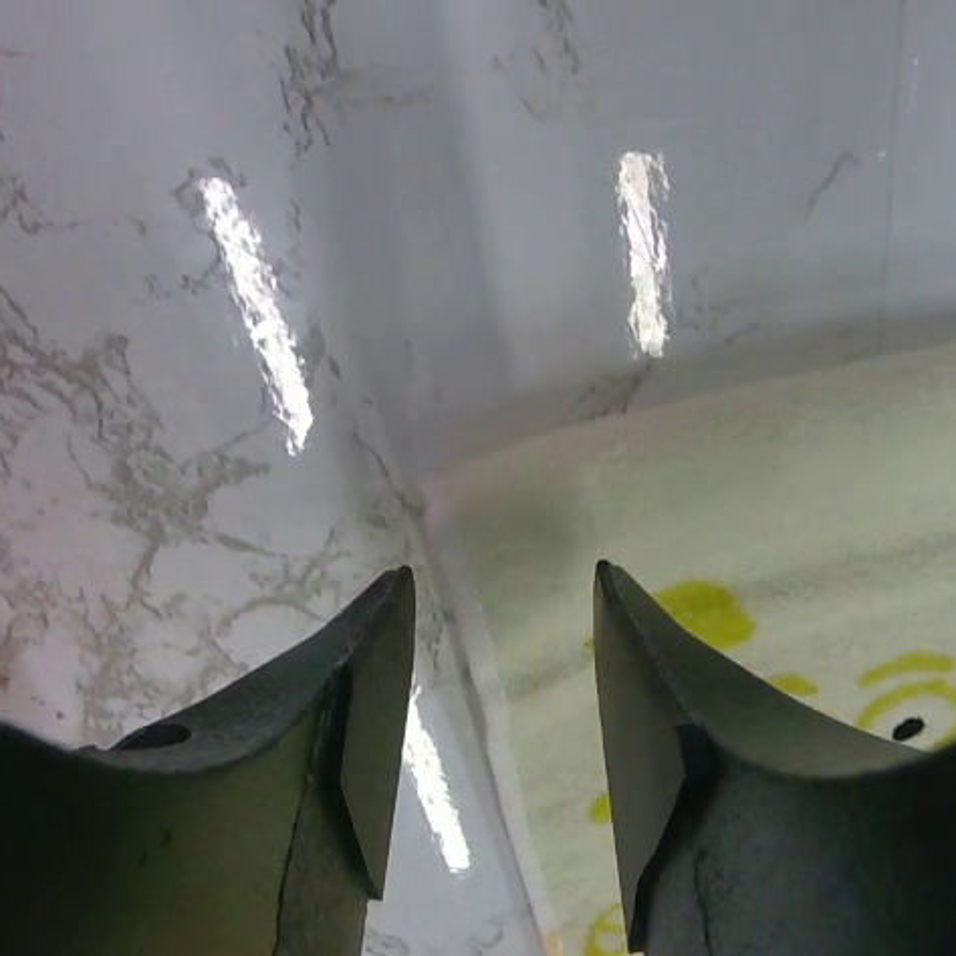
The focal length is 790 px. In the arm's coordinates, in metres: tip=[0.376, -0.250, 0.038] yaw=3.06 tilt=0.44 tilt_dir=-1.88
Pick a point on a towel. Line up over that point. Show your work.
Towel: pixel (904, 535)
Going straight down, the gripper lands at: (490, 524)
Gap right in the image ≈ 0.097 m
Gap up in the image ≈ -0.009 m
Image right, in the arm's axes = (cos(yaw), sin(yaw)) = (cos(3.06), sin(3.06)) = (-0.997, 0.082)
Image up, in the arm's axes = (-sin(yaw), cos(yaw)) = (-0.082, -0.997)
Move = gap right * image right + gap up * image up = 0.097 * (-0.997, 0.082) + (-0.009) * (-0.082, -0.997) = (-0.096, 0.017) m
New position = tip + move = (0.376, -0.250) + (-0.096, 0.017) = (0.280, -0.233) m
Distance to move = sqrt((-0.096)^2 + 0.017^2) = 0.097 m
Already lined up (within 0.02 m)? 0.097 >= 0.02, so no
